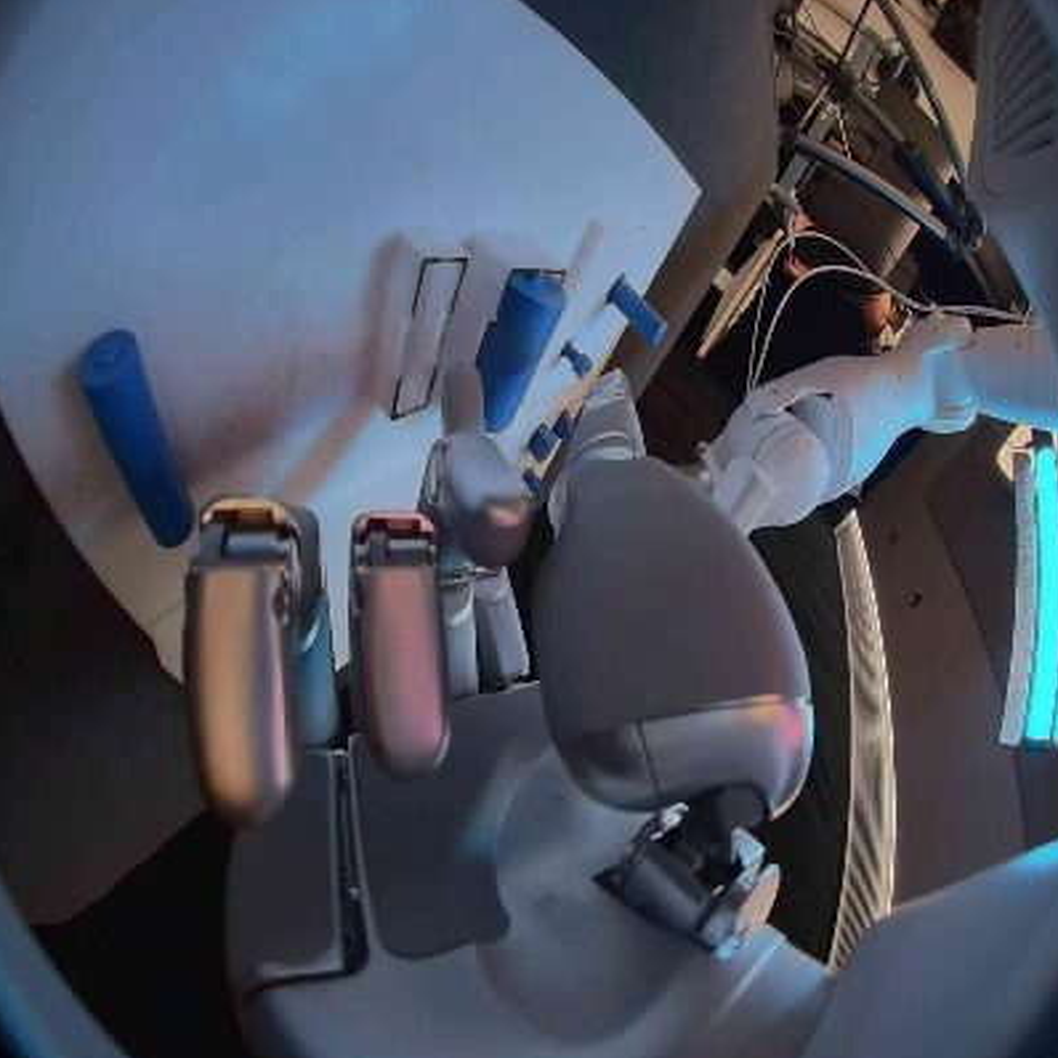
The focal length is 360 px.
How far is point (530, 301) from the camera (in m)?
0.123
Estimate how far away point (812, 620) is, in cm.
161.8
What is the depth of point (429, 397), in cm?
13.9
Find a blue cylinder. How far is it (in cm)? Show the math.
Pixel: (527, 309)
Endpoints: (485, 339), (537, 361)
Apparent span = sqrt((537 - 485)^2 + (361 - 339)^2) = 56 px
Real span: about 2.1 cm
Depth = focal length * real span / apparent span = 360 * 2.1 / 56 = 13.5 cm
